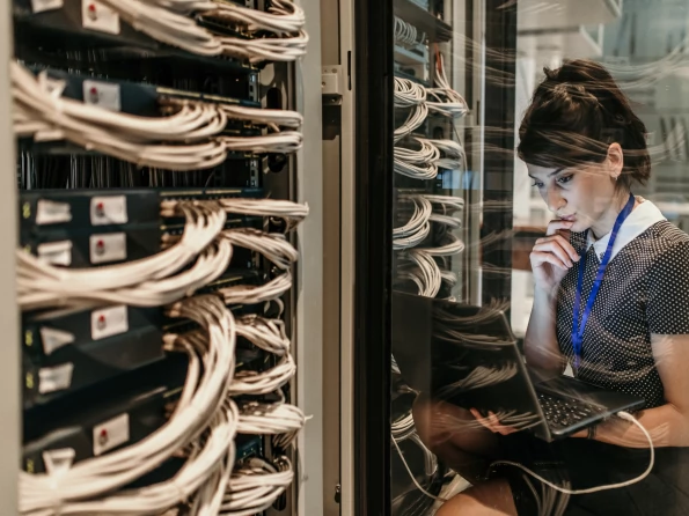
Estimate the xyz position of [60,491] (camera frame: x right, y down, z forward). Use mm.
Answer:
(-287, 236, 685)

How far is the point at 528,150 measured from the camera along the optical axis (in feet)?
4.28

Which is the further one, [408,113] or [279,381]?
[408,113]

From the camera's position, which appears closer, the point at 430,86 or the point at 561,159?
the point at 561,159

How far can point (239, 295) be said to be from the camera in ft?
3.17

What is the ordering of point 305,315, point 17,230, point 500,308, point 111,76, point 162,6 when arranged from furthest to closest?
point 500,308, point 305,315, point 111,76, point 162,6, point 17,230

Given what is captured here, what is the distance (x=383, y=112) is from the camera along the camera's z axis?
1.25m

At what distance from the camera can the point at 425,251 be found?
149 centimetres

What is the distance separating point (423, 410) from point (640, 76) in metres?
0.80

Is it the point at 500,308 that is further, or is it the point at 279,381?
the point at 500,308

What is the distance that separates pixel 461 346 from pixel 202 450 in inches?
27.5

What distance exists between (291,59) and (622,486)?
3.23 feet

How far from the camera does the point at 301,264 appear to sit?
1.15 metres

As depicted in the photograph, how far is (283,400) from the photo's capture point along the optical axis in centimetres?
109

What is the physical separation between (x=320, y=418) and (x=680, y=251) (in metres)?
0.70

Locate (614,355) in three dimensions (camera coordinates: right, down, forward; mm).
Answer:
(500, 181, 1230)

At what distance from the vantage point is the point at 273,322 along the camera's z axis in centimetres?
103

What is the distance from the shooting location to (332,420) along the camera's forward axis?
4.22ft

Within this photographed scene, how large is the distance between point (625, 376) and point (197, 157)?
87 cm

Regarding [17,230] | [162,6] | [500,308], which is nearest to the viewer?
[17,230]

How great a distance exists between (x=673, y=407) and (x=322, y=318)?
25.8 inches

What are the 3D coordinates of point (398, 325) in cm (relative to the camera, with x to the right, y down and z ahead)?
(11, 14, 137)

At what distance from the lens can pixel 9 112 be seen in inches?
25.5
